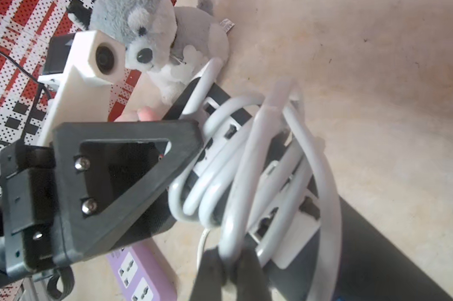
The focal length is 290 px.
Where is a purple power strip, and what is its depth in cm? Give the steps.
Position in the image: (148, 291)
Opposite edges: (123, 295), (165, 274)
Size in pixels = √((165 − 123)² + (295 − 274)²) = 47 px
Real size ≈ 6.6 cm
Depth = focal length × real size / size in pixels = 290 × 6.6 / 47 = 40.7 cm
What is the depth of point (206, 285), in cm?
7.6
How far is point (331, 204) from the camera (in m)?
0.10
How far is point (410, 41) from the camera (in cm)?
33.3
